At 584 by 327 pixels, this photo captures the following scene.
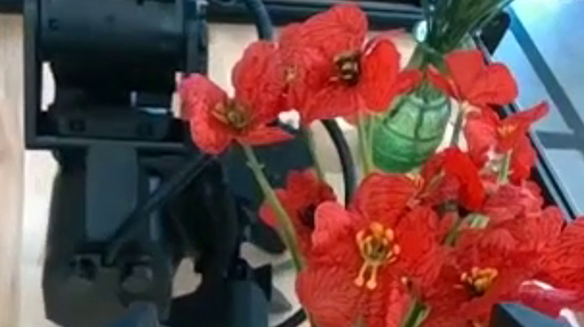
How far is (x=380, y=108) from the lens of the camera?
157 millimetres

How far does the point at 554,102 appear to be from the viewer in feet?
7.322

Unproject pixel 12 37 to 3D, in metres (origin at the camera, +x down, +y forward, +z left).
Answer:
(-0.115, 0.581, 0.256)

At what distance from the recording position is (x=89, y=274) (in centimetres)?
26.0

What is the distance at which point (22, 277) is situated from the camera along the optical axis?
0.422 metres

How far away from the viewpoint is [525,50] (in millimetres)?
2418

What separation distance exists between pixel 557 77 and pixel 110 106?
2.320 meters

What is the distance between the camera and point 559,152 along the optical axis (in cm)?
204.5

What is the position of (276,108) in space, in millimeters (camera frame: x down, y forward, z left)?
(-14, 162, 4)

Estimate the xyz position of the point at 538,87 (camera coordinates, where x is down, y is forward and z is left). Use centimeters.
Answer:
(-26.5, 227.4, -87.5)

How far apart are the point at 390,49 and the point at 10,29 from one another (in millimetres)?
525

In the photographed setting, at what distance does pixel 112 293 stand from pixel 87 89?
3.70 inches

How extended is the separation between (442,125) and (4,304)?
36.2 centimetres

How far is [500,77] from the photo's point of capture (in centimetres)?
24.9

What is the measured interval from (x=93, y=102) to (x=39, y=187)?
0.703ft

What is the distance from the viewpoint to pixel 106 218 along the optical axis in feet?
0.868

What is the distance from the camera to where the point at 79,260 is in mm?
259
